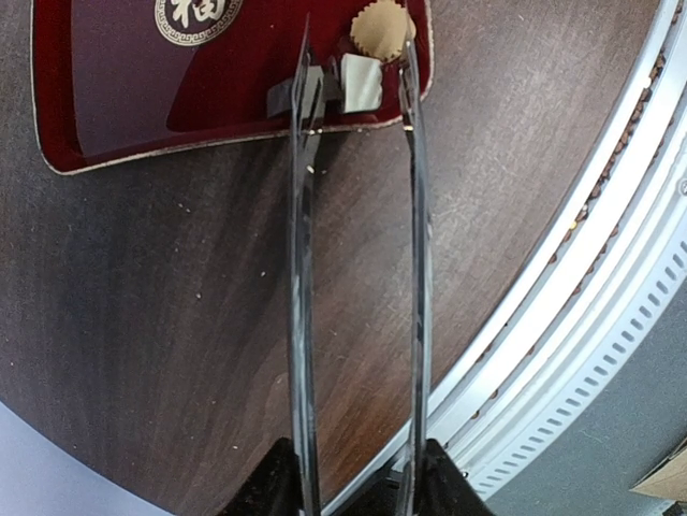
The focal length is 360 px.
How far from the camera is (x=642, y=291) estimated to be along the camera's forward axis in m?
0.195

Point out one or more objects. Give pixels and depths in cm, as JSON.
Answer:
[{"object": "cream chocolate cube", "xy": [362, 82], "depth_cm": 14.2}]

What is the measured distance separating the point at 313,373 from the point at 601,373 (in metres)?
0.214

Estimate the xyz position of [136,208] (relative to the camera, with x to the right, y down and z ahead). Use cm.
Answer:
(-13.5, -3.8, 19.6)

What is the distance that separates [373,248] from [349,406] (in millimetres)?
118

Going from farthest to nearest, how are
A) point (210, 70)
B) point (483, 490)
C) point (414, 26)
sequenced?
point (483, 490) > point (210, 70) > point (414, 26)

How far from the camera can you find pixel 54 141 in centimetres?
16.8

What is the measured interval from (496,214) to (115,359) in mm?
296

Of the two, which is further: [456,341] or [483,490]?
[483,490]

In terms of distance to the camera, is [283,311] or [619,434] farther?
[619,434]

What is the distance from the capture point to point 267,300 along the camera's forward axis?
0.703ft

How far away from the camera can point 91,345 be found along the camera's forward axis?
9.49 inches

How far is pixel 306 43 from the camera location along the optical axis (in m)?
0.156

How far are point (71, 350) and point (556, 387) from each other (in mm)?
398

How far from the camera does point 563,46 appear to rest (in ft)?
0.487

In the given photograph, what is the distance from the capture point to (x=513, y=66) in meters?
0.156

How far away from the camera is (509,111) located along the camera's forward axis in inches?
6.52

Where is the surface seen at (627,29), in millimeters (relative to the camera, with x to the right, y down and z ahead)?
(162, -141, 138)
